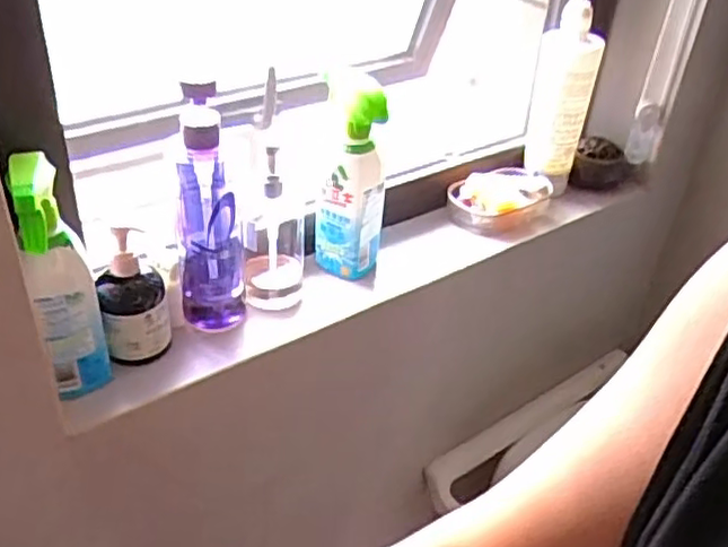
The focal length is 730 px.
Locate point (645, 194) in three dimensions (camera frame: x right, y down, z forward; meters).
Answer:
(0.400, -0.112, 1.052)

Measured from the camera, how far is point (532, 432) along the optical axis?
45.77 inches

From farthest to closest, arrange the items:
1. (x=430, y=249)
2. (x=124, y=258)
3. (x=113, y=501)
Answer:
1. (x=430, y=249)
2. (x=113, y=501)
3. (x=124, y=258)

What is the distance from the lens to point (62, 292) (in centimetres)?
62.4

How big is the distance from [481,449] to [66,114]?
3.040 feet

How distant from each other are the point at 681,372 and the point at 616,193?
2.509 feet

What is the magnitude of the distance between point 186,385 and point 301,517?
0.392 m

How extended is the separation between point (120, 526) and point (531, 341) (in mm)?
607

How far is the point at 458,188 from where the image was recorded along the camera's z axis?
978 mm

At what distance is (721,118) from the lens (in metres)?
1.052

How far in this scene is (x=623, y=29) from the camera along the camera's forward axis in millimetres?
999

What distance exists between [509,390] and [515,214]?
30.2 cm

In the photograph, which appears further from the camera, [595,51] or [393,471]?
[393,471]

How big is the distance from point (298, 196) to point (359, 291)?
0.611 meters

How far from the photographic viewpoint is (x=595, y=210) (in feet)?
3.323

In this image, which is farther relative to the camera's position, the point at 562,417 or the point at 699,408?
the point at 562,417

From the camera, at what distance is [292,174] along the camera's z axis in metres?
1.326

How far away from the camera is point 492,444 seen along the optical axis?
1.135 meters

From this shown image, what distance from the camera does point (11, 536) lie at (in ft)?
2.304

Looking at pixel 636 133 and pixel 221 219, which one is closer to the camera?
pixel 221 219

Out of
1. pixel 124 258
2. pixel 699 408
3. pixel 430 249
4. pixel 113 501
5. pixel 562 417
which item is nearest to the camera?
pixel 699 408

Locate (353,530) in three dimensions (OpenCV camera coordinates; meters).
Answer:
(-0.015, 0.377, 1.074)

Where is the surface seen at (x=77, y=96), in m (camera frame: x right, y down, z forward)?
(-0.504, -0.311, 1.273)
